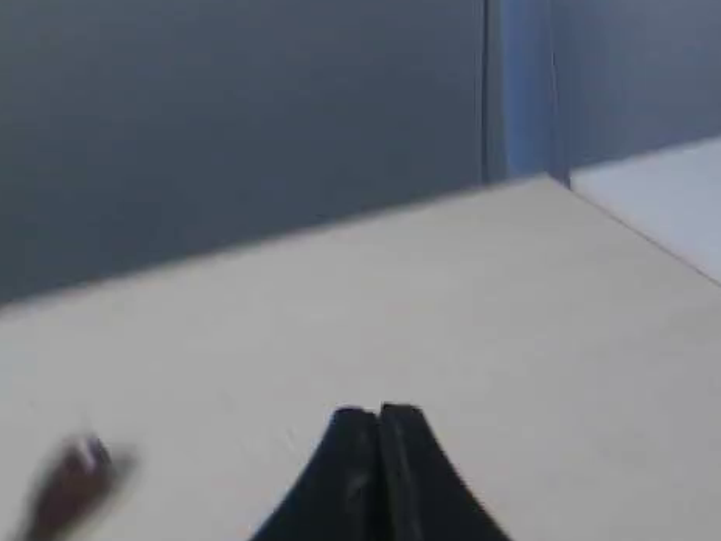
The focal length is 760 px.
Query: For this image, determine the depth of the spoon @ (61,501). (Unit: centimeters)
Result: 46 centimeters
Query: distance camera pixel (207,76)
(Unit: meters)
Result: 0.88 meters
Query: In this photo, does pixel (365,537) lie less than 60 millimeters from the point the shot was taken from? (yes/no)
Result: no
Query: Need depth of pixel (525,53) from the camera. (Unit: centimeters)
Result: 100 centimeters
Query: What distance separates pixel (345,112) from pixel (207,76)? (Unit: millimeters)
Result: 175 millimeters
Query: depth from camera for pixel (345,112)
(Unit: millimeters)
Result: 953 millimeters
